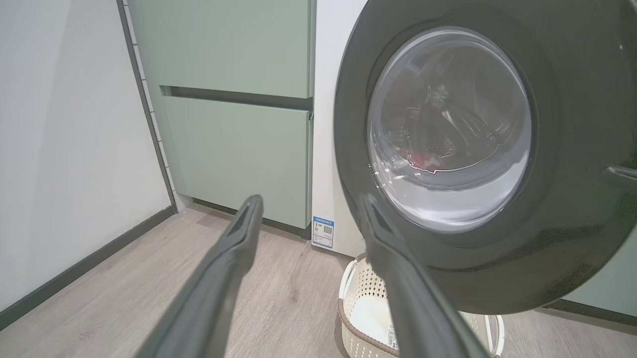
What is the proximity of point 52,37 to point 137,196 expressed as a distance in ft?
1.736

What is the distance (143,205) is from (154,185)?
8.2cm

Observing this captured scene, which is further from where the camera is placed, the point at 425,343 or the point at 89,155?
the point at 89,155

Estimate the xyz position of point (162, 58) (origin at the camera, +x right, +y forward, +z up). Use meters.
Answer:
(-0.456, 0.708, 0.334)

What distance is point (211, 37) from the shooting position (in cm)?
61.0

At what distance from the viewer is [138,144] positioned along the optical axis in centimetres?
82.7

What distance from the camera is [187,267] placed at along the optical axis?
0.785 metres

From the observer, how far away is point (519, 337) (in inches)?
22.40

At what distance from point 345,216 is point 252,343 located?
15.35 inches

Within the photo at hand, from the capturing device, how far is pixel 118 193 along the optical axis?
2.655 ft

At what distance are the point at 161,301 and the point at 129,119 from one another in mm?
573

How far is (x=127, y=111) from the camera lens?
762 mm

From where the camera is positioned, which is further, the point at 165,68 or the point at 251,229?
the point at 165,68

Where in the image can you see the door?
(562, 199)

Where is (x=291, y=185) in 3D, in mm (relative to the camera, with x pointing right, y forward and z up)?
(-76, 739, -43)

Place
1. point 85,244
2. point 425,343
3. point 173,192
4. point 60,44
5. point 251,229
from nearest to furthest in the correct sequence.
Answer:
point 425,343 → point 251,229 → point 60,44 → point 85,244 → point 173,192

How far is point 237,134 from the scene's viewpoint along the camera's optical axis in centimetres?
72.9

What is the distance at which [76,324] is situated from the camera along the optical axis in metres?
0.612
